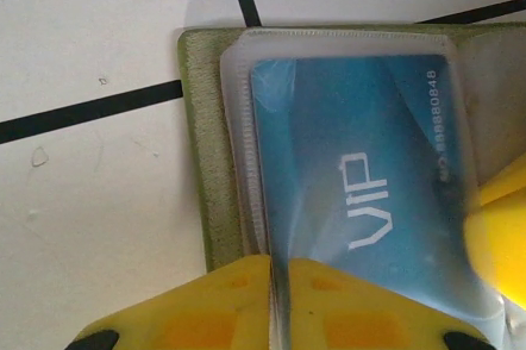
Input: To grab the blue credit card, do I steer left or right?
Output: right
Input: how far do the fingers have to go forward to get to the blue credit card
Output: approx. 23 millimeters
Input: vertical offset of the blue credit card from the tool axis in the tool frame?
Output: 16 millimeters up
